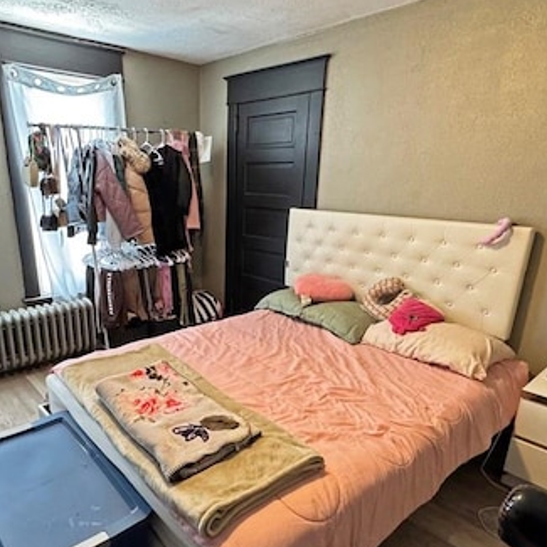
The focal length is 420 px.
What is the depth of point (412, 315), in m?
2.35
